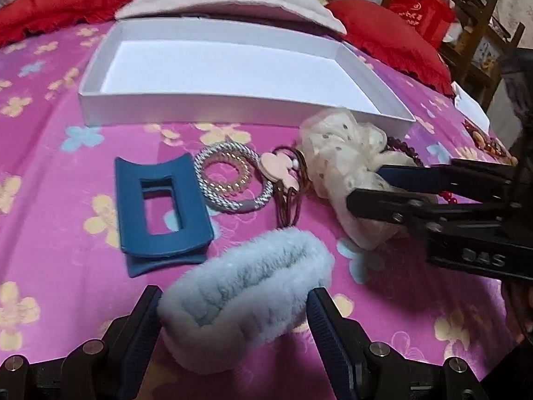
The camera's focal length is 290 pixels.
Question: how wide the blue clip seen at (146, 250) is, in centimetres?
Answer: That'd be about 4.6 centimetres.

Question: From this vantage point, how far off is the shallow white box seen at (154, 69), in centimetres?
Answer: 27.4 centimetres or so.

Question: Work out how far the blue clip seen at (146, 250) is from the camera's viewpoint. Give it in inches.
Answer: Roughly 5.3 inches.

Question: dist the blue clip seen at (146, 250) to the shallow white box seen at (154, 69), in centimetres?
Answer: Looks like 23.6 centimetres.

